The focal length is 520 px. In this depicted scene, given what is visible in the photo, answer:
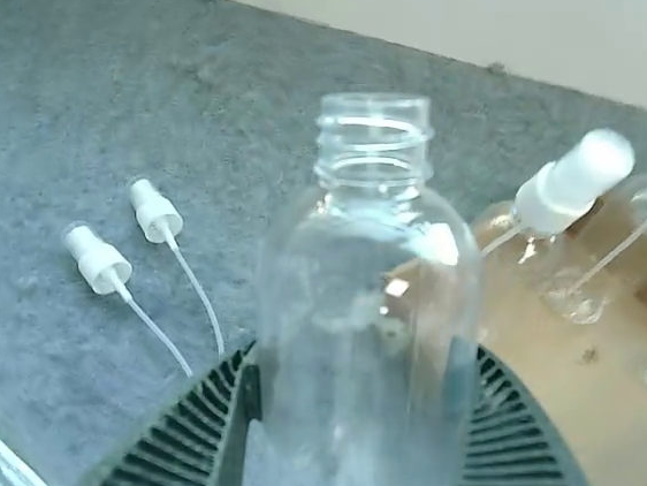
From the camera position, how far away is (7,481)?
230mm

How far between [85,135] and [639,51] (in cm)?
41.1

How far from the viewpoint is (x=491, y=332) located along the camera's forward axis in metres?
0.29

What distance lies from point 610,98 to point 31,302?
445mm

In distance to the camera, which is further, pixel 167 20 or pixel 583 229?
pixel 167 20

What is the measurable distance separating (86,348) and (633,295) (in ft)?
1.01

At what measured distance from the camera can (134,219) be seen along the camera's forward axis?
0.32 meters

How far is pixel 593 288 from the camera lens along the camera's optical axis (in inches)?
12.14

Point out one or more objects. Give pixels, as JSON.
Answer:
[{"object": "upright open bottle", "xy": [362, 263]}]

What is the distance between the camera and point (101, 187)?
33.7 centimetres

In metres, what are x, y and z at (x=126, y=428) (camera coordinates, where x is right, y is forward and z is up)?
(-0.094, 0.248, -0.089)

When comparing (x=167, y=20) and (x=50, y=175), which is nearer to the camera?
(x=50, y=175)

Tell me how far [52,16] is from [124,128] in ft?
0.52

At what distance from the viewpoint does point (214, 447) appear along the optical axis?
9.3 cm

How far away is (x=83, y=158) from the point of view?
35.0cm

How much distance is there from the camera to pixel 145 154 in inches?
14.05

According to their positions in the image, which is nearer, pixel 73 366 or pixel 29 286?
pixel 73 366

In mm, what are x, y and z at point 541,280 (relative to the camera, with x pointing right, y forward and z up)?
(131, 311, -22)
